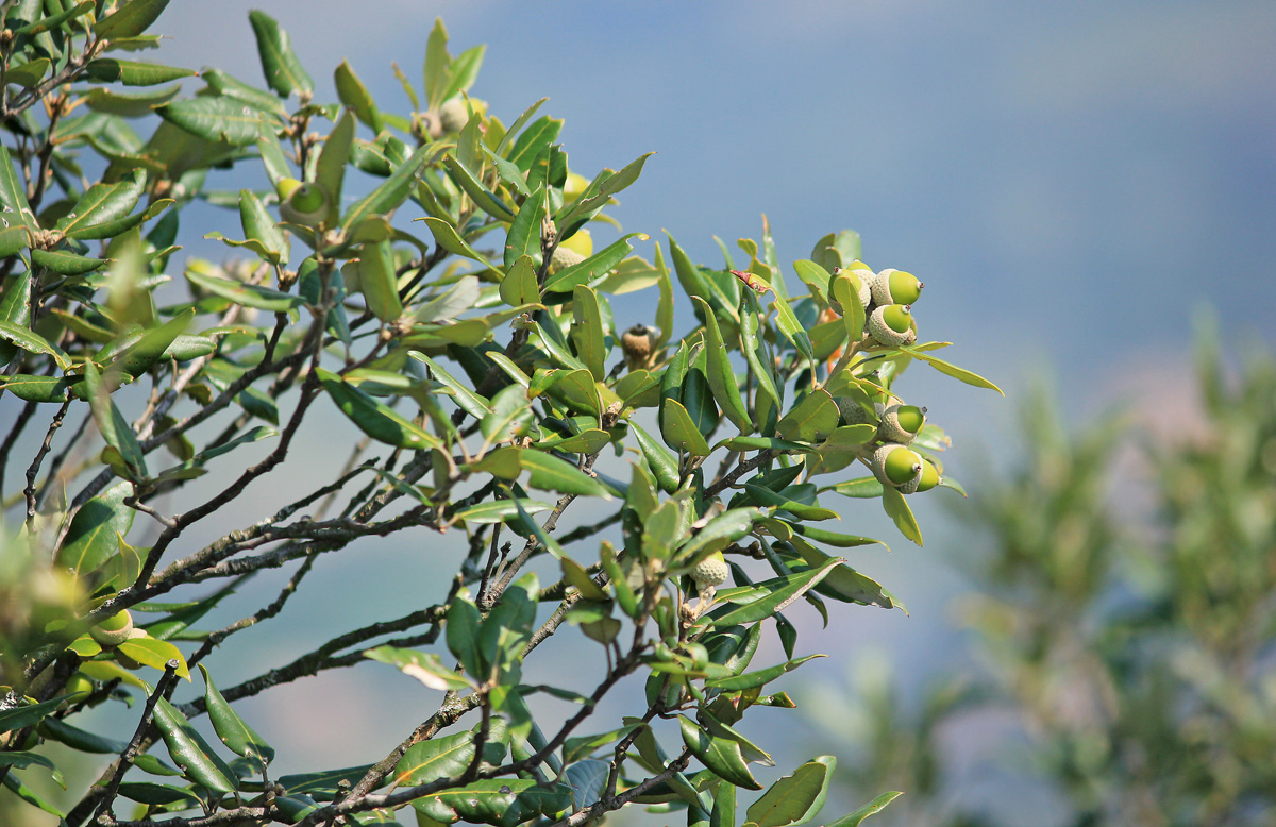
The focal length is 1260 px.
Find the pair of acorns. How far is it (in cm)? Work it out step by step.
Pixel: (887, 303)
Edge pixels: (859, 260), (910, 343)
Span in pixels = √((910 − 859)² + (343 − 260)²) = 97 px
True span ≈ 2.9 cm
Distance = focal length × true span / span in pixels = 1260 × 2.9 / 97 = 37.7 cm
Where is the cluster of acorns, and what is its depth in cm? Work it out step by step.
Pixel: (889, 418)
Edge pixels: (879, 272), (902, 491)
Span in pixels = √((902 − 879)² + (491 − 272)²) = 220 px
True span ≈ 6.4 cm
Distance = focal length × true span / span in pixels = 1260 × 6.4 / 220 = 36.7 cm
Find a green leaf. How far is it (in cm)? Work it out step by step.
Pixel: (722, 373)
Edge pixels: (698, 297), (741, 433)
Span in pixels = √((741 − 698)² + (433 − 297)²) = 143 px
True span ≈ 4.2 cm
Distance = focal length × true span / span in pixels = 1260 × 4.2 / 143 = 37.0 cm
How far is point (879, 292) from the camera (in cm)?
37.6
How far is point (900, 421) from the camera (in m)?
0.363
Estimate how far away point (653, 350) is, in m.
0.447
